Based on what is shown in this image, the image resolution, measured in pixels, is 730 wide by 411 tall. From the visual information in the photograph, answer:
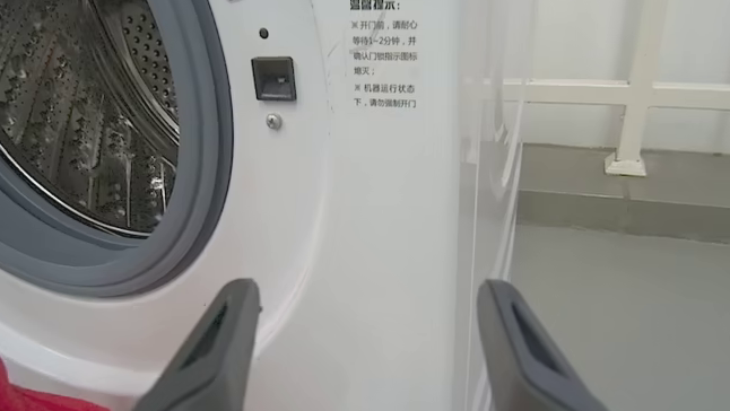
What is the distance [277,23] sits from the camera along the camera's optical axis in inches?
10.98

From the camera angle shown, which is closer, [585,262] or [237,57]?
[237,57]

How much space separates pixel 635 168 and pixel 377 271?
0.977 m

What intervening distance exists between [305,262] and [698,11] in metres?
1.090

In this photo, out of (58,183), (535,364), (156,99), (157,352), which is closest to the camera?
(535,364)

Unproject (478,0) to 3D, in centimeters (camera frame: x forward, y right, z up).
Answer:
(24.8, 4.8, 8.8)

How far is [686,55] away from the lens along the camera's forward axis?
112.3cm

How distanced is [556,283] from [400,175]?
74.2cm

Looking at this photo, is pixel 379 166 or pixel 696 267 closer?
pixel 379 166

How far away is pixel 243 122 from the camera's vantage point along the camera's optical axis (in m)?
0.309

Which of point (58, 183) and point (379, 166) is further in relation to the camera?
point (58, 183)

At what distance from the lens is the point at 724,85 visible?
1080 mm

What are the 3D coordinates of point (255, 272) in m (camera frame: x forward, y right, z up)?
(0.350, -0.070, -0.043)

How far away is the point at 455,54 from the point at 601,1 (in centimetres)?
102.8

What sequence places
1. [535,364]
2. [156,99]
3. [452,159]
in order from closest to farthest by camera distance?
[535,364]
[452,159]
[156,99]

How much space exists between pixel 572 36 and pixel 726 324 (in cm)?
63.0

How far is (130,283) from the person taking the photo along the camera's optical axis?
0.394m

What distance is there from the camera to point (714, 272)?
37.15 inches

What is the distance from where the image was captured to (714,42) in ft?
3.607

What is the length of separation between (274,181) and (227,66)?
0.066m

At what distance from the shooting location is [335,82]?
0.261 metres

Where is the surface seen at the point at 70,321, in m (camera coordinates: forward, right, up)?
(0.440, -0.241, -0.094)

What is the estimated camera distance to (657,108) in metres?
1.202
